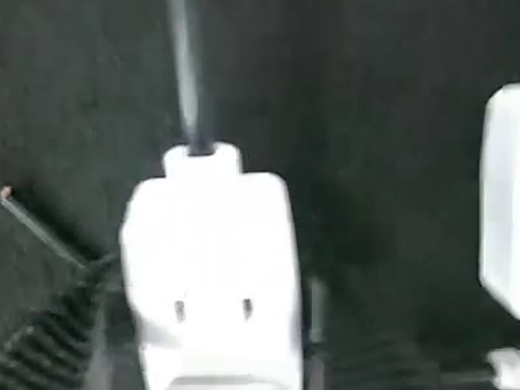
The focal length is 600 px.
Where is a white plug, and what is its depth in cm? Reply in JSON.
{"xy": [207, 234], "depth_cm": 11.0}
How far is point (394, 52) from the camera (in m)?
0.132
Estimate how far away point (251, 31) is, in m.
0.131
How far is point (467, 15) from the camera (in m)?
0.129
